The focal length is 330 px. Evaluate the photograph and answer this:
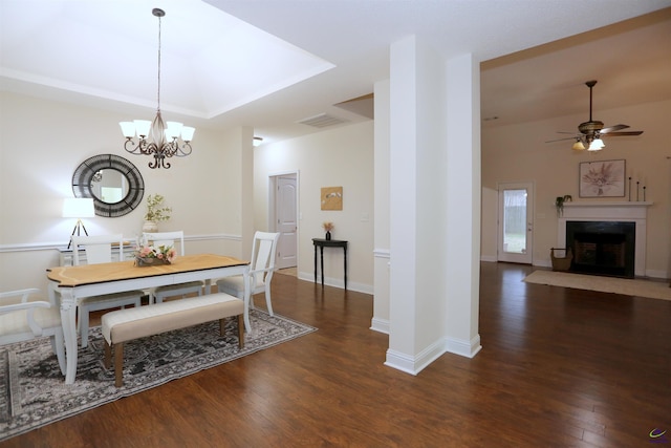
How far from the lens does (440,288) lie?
3104 millimetres

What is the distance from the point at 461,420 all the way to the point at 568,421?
0.66m

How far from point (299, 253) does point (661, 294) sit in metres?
5.84

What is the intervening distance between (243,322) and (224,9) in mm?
2735

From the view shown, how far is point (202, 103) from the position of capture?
4.91m

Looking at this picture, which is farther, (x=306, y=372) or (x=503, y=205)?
(x=503, y=205)

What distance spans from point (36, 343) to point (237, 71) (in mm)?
3590

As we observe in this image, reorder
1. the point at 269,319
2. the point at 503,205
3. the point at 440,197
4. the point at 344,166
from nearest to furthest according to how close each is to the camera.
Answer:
the point at 440,197
the point at 269,319
the point at 344,166
the point at 503,205

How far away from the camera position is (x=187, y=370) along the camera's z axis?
8.95ft

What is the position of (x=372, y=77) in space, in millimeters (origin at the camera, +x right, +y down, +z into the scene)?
(397, -1564, 3541)

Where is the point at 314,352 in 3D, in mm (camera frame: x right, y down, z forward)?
(-201, 1197, 3109)

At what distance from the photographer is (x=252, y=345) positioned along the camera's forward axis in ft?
10.6

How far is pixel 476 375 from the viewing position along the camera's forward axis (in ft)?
8.75

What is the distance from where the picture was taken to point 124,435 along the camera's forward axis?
1.94 meters

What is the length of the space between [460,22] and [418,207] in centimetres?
142

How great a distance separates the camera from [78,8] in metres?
3.31

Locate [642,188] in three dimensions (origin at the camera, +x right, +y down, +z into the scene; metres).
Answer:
(5.81, -0.68, 6.30)

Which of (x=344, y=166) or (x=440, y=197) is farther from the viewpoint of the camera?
(x=344, y=166)

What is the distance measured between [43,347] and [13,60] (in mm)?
2994

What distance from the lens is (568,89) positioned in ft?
17.0

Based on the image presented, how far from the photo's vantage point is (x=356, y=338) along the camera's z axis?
344cm

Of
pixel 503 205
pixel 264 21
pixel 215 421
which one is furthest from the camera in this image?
pixel 503 205

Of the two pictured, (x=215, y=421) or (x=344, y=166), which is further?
(x=344, y=166)
